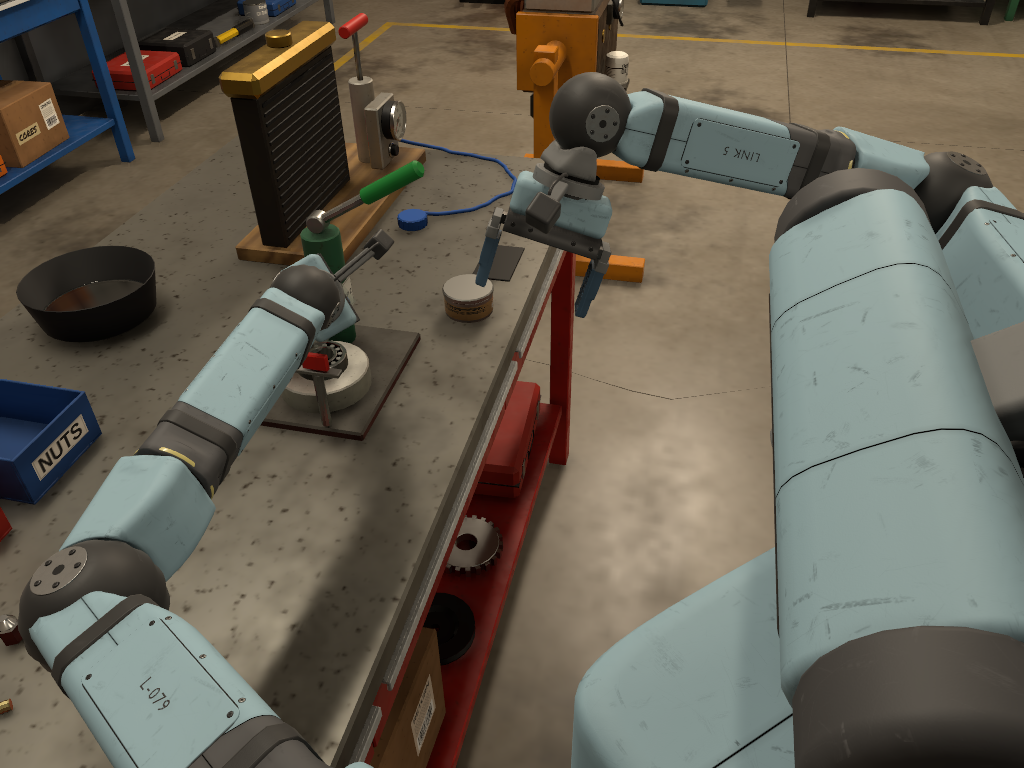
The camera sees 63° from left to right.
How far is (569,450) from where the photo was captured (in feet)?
7.947

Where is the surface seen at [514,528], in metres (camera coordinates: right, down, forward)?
(0.006, 0.325, 1.894)

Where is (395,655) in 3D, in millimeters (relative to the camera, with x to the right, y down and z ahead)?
(-129, 300, 930)

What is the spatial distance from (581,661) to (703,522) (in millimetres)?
537

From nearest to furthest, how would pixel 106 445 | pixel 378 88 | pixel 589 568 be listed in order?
pixel 106 445 → pixel 589 568 → pixel 378 88

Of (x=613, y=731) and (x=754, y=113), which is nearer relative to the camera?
(x=613, y=731)

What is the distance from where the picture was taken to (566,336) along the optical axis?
2.102 m

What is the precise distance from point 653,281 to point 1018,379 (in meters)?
2.867

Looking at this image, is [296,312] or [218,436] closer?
[218,436]

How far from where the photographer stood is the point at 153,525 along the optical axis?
669 millimetres

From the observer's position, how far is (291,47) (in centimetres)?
142.7

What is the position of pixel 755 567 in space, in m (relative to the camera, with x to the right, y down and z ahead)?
(0.128, 0.096, 0.441)

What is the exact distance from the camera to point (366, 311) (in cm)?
139.8

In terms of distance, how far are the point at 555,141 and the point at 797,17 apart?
6027mm

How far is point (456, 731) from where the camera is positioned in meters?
1.512

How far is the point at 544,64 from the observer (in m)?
2.701

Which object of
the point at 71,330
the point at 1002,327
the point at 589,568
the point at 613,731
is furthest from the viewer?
the point at 589,568

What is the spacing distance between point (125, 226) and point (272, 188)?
1.352ft

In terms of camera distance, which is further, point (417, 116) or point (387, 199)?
point (417, 116)

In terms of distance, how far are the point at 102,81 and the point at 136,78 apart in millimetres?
270

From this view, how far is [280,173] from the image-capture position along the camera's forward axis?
4.755 ft

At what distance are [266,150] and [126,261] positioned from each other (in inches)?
12.49

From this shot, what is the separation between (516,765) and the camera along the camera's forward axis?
168.7cm
